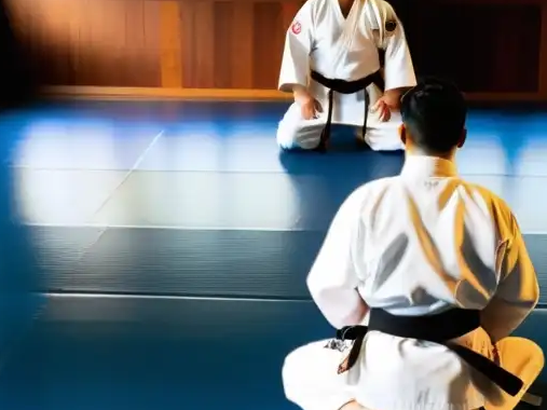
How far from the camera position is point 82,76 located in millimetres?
8251

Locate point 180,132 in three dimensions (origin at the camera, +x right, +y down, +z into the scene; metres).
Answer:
(-0.53, -0.42, 7.02)

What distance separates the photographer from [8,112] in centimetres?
760

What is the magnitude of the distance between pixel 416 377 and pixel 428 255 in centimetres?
31

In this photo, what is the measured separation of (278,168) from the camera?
609 centimetres

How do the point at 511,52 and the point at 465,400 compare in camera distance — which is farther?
the point at 511,52

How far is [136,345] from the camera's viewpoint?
380 centimetres

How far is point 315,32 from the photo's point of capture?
6465mm

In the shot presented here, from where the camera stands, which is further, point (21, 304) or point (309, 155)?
point (309, 155)

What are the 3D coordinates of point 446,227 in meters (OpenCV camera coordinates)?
(0.41, 0.05, 2.87)

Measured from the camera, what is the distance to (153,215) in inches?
207

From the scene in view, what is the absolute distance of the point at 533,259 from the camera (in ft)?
15.1

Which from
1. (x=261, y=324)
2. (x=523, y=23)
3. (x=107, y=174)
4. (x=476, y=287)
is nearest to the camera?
(x=476, y=287)

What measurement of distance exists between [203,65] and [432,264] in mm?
5489

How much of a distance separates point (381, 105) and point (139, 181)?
4.34 ft

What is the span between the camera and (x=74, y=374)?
359 centimetres

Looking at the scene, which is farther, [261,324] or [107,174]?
[107,174]

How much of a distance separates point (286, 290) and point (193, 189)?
1.52 m

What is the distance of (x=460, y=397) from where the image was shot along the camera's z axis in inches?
117

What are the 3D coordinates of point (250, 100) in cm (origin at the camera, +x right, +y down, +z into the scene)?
(-15, -70, 813)

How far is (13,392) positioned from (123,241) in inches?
57.9

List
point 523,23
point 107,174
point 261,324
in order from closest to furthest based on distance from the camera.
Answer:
point 261,324
point 107,174
point 523,23

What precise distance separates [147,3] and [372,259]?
5.50 metres
